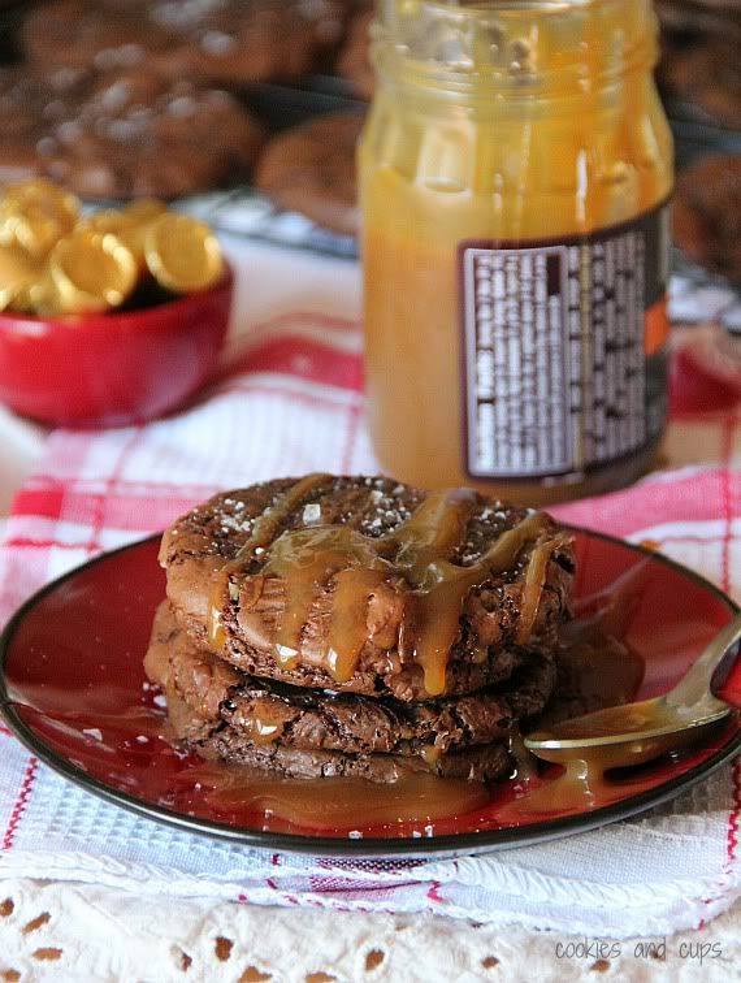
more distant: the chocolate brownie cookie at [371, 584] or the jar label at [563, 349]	The jar label.
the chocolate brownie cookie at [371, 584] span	8.1cm.
